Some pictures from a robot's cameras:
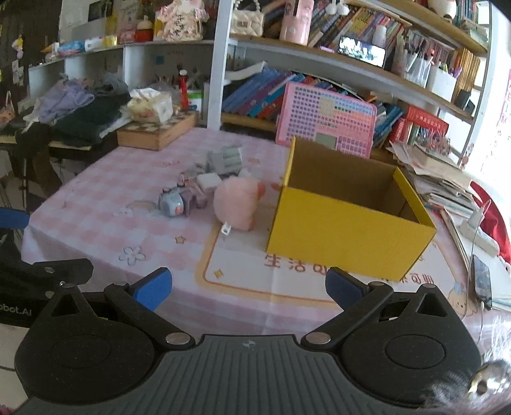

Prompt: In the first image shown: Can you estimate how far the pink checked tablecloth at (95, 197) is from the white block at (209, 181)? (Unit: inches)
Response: 9.3 inches.

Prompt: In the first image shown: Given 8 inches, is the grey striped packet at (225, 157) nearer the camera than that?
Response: No.

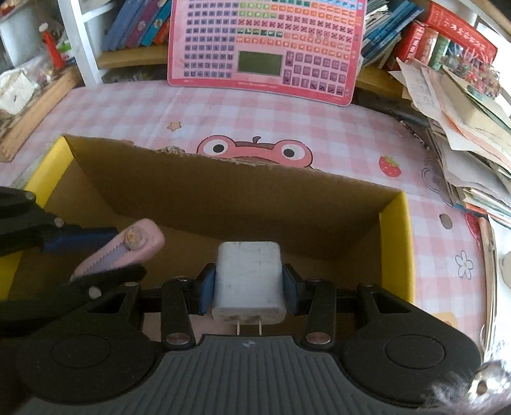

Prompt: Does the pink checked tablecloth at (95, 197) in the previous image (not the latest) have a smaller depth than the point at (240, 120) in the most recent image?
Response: No.

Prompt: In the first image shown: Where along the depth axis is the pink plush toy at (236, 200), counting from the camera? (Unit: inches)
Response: 14.1 inches.

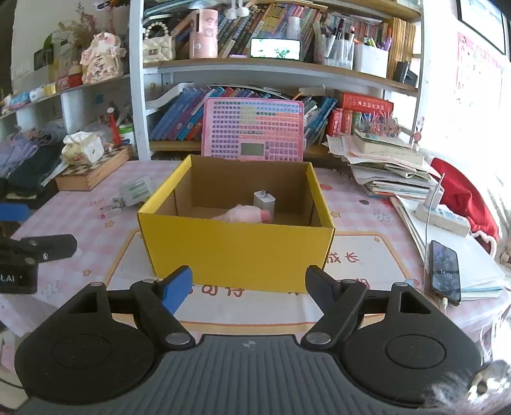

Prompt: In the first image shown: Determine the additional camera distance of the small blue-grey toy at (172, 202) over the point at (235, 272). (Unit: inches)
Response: 2.1 inches.

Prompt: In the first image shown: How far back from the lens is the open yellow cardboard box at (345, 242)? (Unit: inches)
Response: 12.4 inches.

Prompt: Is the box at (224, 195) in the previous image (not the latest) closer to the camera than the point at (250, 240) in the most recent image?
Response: Yes.

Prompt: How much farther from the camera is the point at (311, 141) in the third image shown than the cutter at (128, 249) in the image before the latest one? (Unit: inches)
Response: 25.9 inches.

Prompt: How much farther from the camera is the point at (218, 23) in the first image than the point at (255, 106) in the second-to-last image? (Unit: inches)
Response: 8.5 inches.

